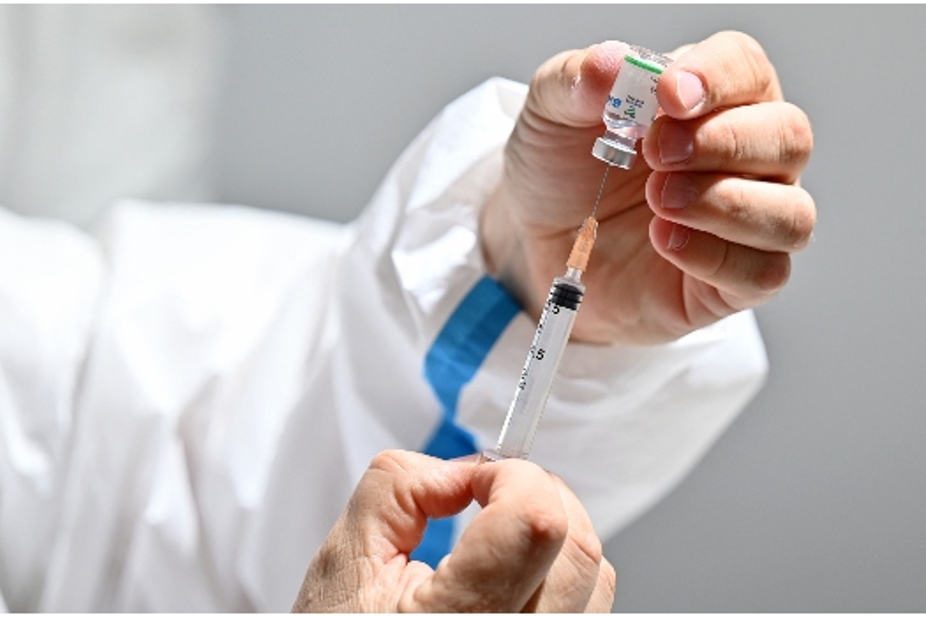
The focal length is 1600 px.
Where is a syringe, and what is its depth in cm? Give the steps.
Pixel: (547, 348)
Opposite edges: (508, 457), (607, 168)
Span in the image = √((607 − 508)² + (457 − 168)²) = 305 px
Real span ≈ 9.3 cm
Depth = focal length × real span / span in the image = 1600 × 9.3 / 305 = 48.8 cm
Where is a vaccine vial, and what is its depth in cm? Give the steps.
Pixel: (630, 106)
Opposite edges: (612, 164), (648, 50)
Span in the image = √((648 − 612)² + (164 − 50)²) = 120 px
Real span ≈ 3.5 cm
Depth = focal length × real span / span in the image = 1600 × 3.5 / 120 = 46.7 cm
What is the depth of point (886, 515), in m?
0.73
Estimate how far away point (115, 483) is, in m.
0.61
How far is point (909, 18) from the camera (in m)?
0.66
